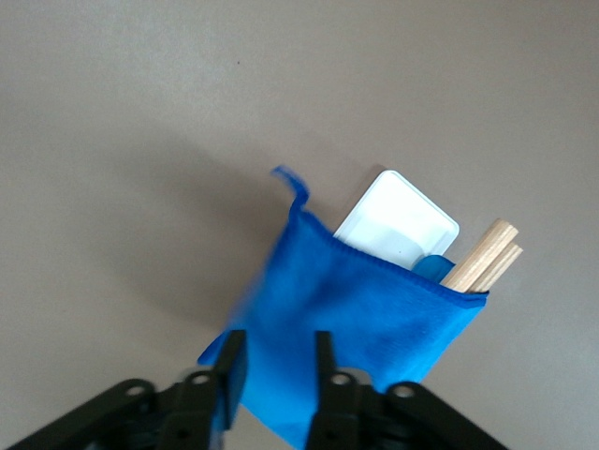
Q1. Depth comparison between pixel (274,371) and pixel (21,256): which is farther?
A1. pixel (21,256)

